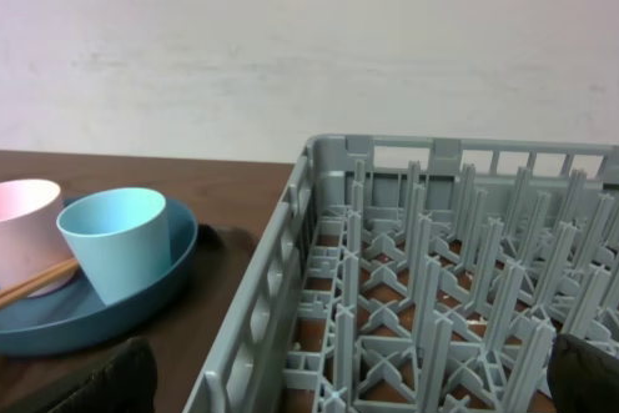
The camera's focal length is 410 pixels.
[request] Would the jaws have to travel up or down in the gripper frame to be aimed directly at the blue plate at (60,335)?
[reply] down
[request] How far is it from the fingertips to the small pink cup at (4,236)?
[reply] 0.332 m
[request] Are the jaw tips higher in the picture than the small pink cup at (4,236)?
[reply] no
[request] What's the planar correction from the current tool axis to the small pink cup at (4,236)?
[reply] left: 0.258 m and down: 0.064 m
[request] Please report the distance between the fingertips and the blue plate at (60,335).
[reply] 0.264 m
